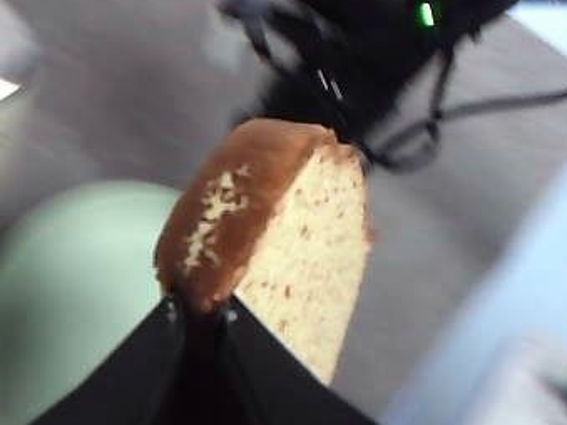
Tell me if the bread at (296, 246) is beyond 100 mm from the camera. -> yes
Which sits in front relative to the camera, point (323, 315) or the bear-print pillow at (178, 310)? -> no bear-print pillow in this image
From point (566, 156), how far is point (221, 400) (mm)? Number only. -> 791
